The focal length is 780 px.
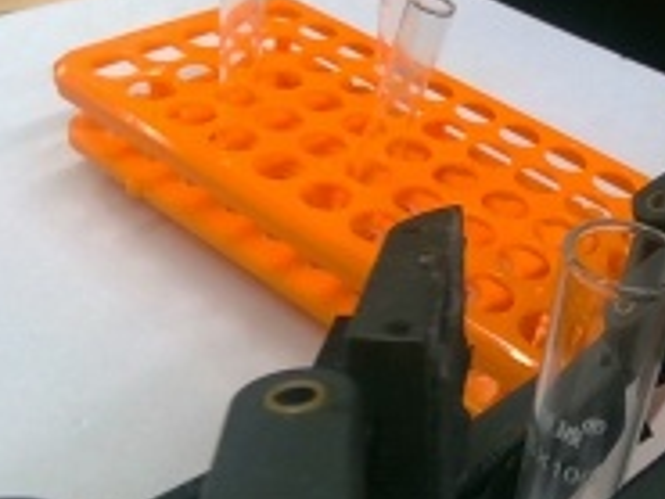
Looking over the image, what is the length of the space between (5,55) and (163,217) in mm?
153

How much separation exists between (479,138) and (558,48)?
0.215 m

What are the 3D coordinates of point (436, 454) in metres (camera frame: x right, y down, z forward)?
(0.010, 0.020, 0.076)

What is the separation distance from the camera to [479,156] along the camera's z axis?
1.005 ft

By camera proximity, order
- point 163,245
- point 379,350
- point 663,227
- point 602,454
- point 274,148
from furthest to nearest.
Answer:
point 163,245 → point 274,148 → point 663,227 → point 602,454 → point 379,350

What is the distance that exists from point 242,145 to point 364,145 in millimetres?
45

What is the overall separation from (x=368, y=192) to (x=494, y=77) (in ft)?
0.678

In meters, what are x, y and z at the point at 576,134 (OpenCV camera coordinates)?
(0.131, -0.062, 0.404)

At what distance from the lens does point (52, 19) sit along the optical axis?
45.9cm

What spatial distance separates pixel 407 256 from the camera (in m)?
0.093

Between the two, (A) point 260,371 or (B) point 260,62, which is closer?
(A) point 260,371

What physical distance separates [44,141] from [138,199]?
0.192 feet

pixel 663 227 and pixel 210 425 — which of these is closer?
pixel 663 227

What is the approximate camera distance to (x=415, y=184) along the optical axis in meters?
0.281

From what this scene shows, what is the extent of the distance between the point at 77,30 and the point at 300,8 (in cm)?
13.7

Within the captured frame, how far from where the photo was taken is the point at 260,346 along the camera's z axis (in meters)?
0.285

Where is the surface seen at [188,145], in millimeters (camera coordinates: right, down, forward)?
(-48, -36, 290)

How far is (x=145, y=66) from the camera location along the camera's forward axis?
0.332 metres

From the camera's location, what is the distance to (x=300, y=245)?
0.266 metres

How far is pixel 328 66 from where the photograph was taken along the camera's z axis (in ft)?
1.149

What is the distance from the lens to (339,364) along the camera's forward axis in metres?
0.081

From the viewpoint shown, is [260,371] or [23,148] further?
[23,148]

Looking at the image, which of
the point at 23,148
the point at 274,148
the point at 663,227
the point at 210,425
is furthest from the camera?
the point at 23,148
